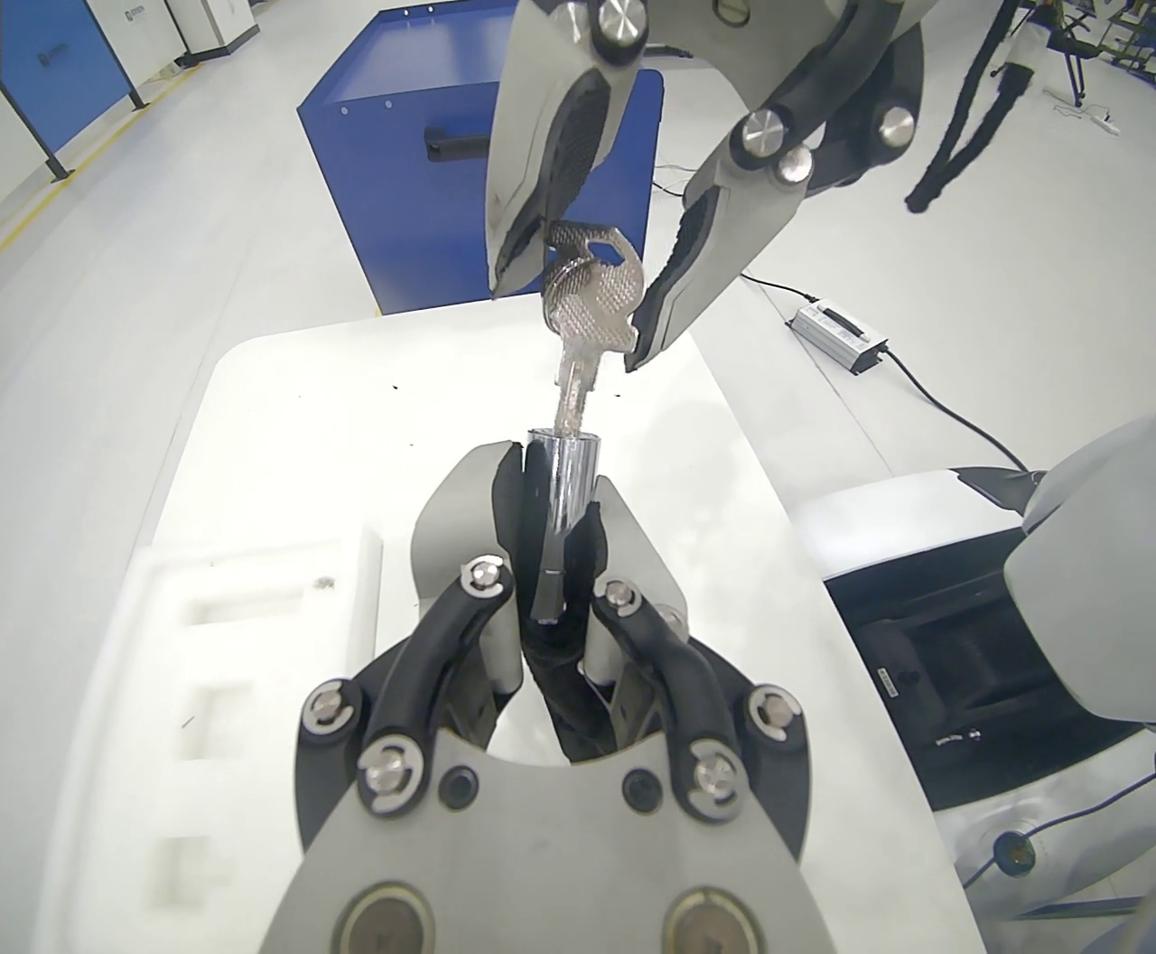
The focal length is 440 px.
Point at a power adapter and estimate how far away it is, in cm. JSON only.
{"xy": [841, 336], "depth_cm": 128.2}
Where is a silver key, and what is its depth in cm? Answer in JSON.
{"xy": [591, 296], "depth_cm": 10.3}
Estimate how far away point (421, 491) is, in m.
0.421
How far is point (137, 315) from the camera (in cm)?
164.3
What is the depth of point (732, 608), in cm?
34.4
